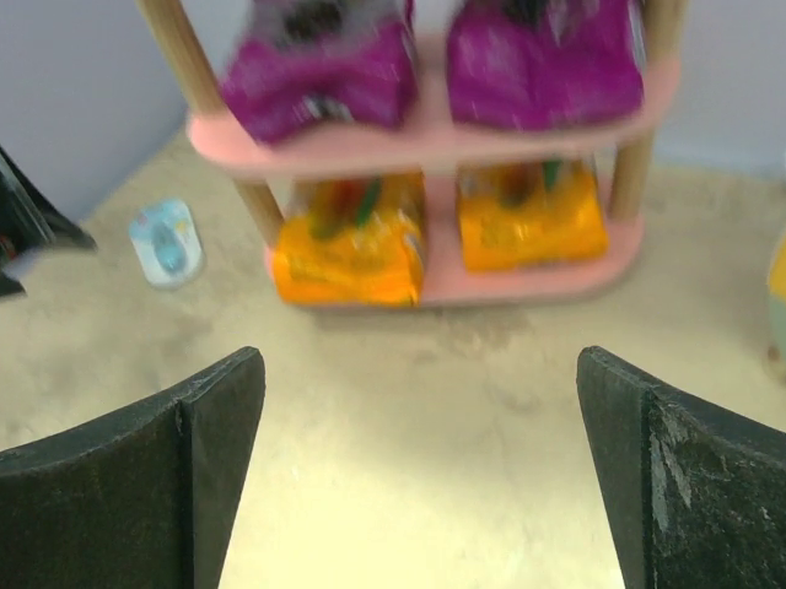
The wooden post at pixel x=663, y=31, left or right of the fingertips, and how much? Answer: right: 16.5 cm
Along the approach vector, what's the offset from the TCP to the wooden post at pixel x=663, y=31? Answer: 29.1 cm
Looking at the image, is the glossy purple candy bag at pixel x=544, y=55 situated on the gripper's left or right? Answer: right
